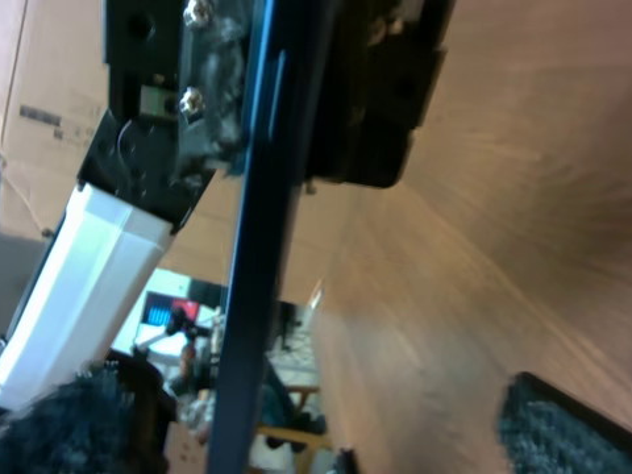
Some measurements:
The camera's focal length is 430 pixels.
(1) How far from the camera would you say point [100, 278] is? Answer in a sentence.
Solution: It's 24.5 centimetres away.
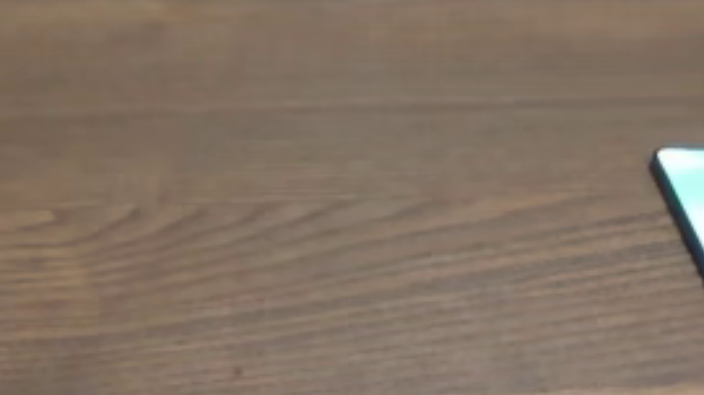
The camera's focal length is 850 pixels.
(2) How far from the camera would you say point [271, 370] is? Answer in a sentence.
Solution: It's 32.2 centimetres away.
